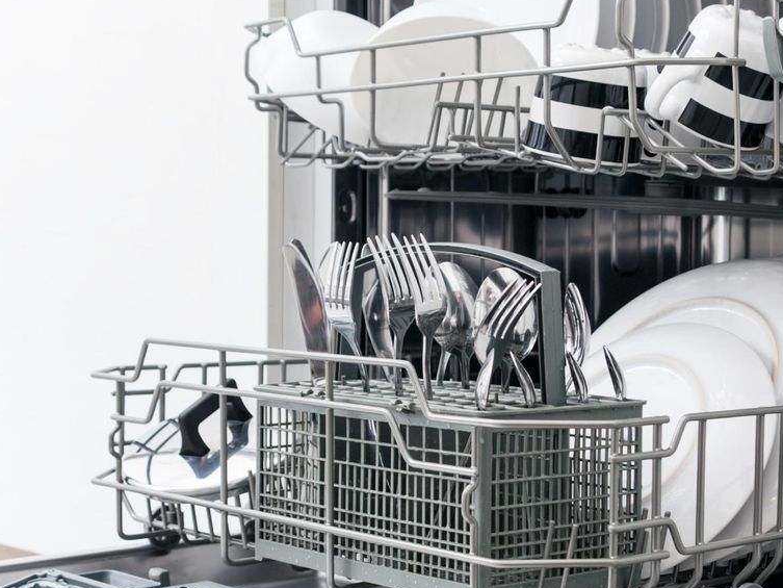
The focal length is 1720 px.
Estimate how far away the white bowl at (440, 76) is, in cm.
126.2
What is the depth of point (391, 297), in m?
1.07
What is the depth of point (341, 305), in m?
1.13
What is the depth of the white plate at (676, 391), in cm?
119.3
